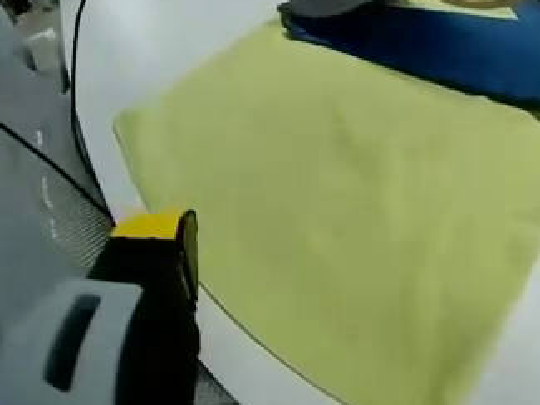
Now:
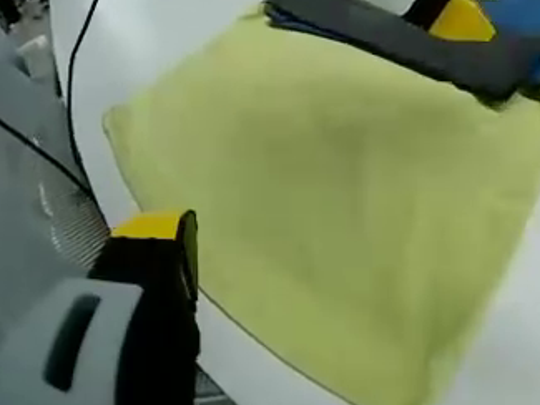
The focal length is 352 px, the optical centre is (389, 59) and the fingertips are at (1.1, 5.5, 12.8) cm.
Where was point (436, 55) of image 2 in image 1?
[455, 73]
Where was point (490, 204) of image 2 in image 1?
[504, 225]
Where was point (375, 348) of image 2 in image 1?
[388, 363]
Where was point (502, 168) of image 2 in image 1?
[515, 189]
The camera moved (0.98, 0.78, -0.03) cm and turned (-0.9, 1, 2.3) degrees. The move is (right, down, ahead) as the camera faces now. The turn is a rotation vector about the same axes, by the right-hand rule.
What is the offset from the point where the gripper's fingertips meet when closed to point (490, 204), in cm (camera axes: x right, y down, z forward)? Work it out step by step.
Same point in image 1: (504, 225)
Lens distortion: too large to triangulate
Depth by eye: about 18.7 cm
Right of the camera: about 5.9 cm
Down from the camera: about 8.5 cm
Offset = (right, down, depth) - fingertips = (5.9, 8.5, 18.7) - (1.1, 5.5, 12.8) = (4.8, 3.0, 5.9) cm
If I closed now, would that point be between the fingertips? no
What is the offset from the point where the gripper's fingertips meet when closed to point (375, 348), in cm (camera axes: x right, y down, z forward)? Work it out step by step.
Same point in image 1: (388, 363)
Lens distortion: too large to triangulate
Depth by eye: about 12.5 cm
Right of the camera: about -0.7 cm
Down from the camera: about 13.7 cm
Offset = (right, down, depth) - fingertips = (-0.7, 13.7, 12.5) - (1.1, 5.5, 12.8) = (-1.8, 8.2, -0.3) cm
If I closed now, would that point be between the fingertips? no
